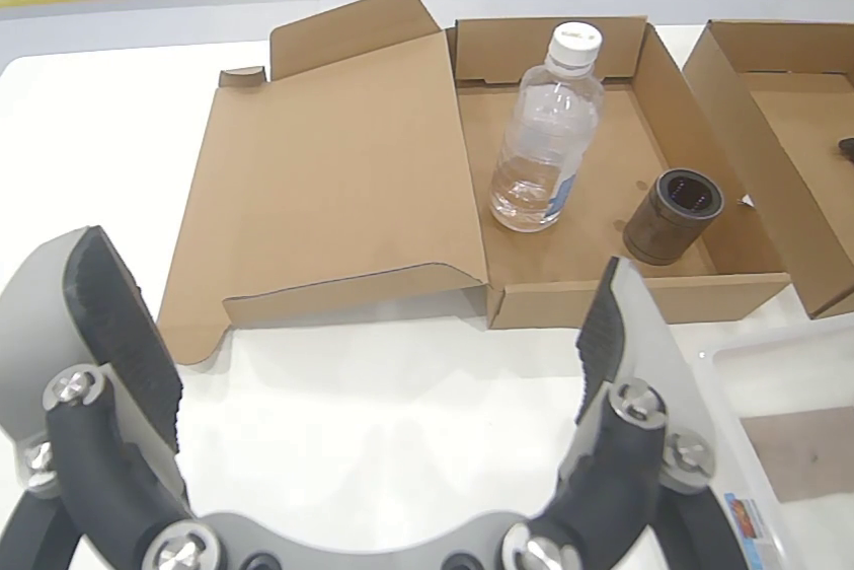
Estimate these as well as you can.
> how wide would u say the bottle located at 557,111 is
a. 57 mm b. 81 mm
a. 57 mm
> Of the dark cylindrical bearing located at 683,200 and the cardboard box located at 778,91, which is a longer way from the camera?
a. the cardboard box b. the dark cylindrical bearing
a. the cardboard box
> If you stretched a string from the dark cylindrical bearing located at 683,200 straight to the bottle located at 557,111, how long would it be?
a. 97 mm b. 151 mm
b. 151 mm
